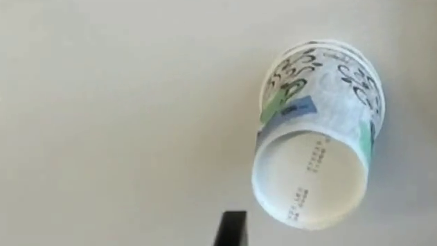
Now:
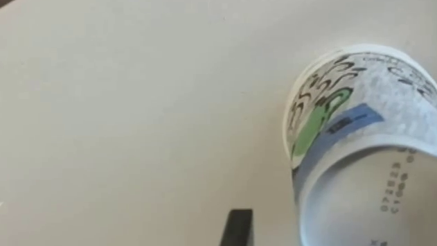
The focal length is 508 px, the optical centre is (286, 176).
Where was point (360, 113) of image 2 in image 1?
[304, 104]
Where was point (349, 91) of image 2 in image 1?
[304, 82]
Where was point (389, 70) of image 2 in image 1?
[338, 68]
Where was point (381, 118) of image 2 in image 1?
[315, 110]
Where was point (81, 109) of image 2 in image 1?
[111, 54]
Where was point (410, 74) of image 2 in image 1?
[354, 72]
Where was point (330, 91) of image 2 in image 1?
[292, 78]
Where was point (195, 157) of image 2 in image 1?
[194, 104]
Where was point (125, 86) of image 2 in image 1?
[147, 42]
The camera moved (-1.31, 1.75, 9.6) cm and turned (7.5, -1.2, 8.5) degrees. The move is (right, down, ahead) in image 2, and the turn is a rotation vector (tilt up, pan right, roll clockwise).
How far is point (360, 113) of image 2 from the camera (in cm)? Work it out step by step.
Same point in image 1: (304, 104)
Lens distortion: small
Without the rotation = (304, 104) rotated by (-7.5, 1.2, -8.5) degrees = (309, 168)
Disparity in y = 168 − 113 = 55 px
Pixels from centre = 168 − 176 = -8 px
Depth = (focal length × move down − pixels from centre × move ahead) / disparity = (508 × 1.75 − (-8) × 9.6) / 55 = (889 − (-76.8)) / 55 = 965.8 / 55 = 17.6 cm
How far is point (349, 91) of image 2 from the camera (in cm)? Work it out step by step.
Same point in image 1: (304, 82)
Lens distortion: small
Without the rotation = (304, 82) rotated by (-7.5, 1.2, -8.5) degrees = (305, 147)
Disparity in y = 147 − 91 = 56 px
Pixels from centre = 147 − 176 = -29 px
Depth = (focal length × move down − pixels from centre × move ahead) / disparity = (508 × 1.75 − (-29) × 9.6) / 56 = (889 − (-278.4)) / 56 = 1167.4 / 56 = 20.8 cm
